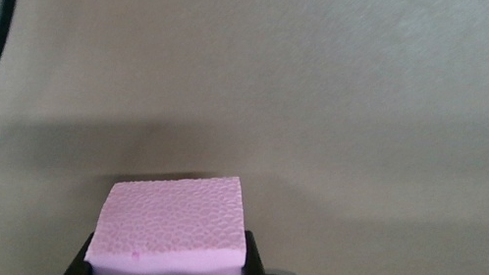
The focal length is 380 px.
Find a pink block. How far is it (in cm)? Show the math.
Position in the image: (167, 249)
Edge pixels: (86, 260), (244, 260)
Size in the image = 244 - 86 = 158 px
Actual size ≈ 5.4 cm
Depth = focal length · actual size / size in the image = 380 · 5.4 / 158 = 13.0 cm
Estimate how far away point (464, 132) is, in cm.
19.9
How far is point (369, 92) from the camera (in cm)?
20.3
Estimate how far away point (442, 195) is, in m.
0.20
